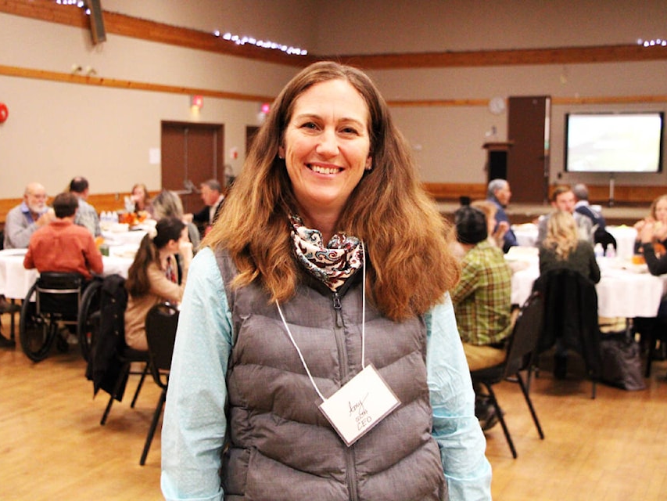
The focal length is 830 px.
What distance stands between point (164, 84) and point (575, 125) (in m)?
7.69

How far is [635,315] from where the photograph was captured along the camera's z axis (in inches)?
226

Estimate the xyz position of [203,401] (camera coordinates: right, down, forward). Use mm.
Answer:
(-214, 248, 1373)

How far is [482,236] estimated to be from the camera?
4.63 m

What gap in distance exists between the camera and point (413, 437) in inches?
56.7

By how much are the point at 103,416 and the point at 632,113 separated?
12.8m

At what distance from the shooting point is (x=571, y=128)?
15601mm

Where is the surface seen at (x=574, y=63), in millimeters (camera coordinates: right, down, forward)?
(4532, -3524, 15592)

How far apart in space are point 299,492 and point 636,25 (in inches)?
613

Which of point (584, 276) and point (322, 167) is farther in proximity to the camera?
point (584, 276)

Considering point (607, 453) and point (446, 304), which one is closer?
point (446, 304)

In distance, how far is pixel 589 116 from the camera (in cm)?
1549

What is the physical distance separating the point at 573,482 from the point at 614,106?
12.6 m

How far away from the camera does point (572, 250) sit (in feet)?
18.1

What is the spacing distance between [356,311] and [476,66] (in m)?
15.5

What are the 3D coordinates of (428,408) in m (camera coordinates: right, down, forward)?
(0.17, 0.28, 1.49)

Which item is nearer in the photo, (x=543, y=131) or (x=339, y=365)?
(x=339, y=365)

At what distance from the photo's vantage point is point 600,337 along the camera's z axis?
5.69 metres

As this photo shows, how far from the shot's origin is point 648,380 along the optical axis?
5.98 m

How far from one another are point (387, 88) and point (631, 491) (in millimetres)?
13673

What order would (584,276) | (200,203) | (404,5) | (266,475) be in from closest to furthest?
(266,475) < (584,276) < (200,203) < (404,5)

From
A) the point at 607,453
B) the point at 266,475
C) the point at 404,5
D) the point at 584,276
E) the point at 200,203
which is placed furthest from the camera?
the point at 404,5

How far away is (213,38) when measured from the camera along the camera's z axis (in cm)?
1380
